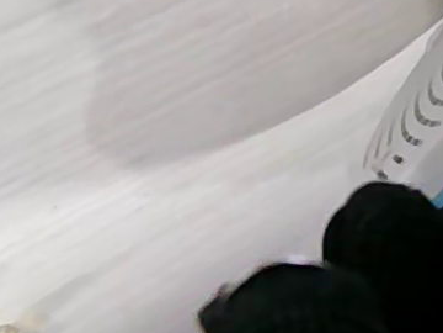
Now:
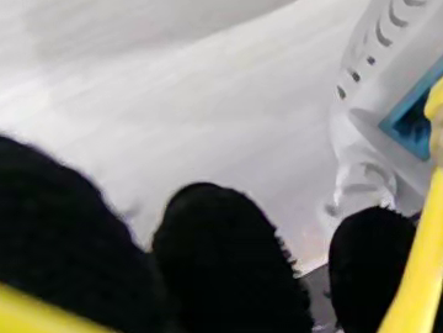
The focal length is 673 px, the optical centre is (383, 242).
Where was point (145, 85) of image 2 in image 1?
[196, 192]
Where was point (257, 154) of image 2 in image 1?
[305, 232]
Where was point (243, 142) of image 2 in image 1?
[290, 225]
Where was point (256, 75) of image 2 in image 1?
[300, 169]
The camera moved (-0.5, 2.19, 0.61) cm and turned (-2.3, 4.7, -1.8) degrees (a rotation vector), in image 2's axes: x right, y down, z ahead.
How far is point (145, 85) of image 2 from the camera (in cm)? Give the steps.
Same point in image 1: (196, 192)
Lens distortion: small
Without the rotation = (196, 192) rotated by (2.3, -4.7, 1.8) degrees = (136, 156)
Disparity in y = 156 − 85 = 71 px
Pixels from centre = 156 − 242 = -86 px
Depth = (focal length × move down − pixels from centre × move ahead) ÷ disparity = (673 × 2.19 − (-86) × 0.61) ÷ 71 = (1473.87 − (-52.46)) ÷ 71 = 1526.33 ÷ 71 = 21.5 cm
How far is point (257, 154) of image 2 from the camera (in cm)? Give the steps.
Same point in image 1: (305, 232)
Lens distortion: small
Without the rotation = (305, 232) rotated by (2.3, -4.7, 1.8) degrees = (249, 201)
Disparity in y = 201 − 154 = 47 px
Pixels from centre = 201 − 242 = -41 px
Depth = (focal length × move down − pixels from centre × move ahead) ÷ disparity = (673 × 2.19 − (-41) × 0.61) ÷ 47 = (1473.87 − (-25.01)) ÷ 47 = 1498.88 ÷ 47 = 31.9 cm
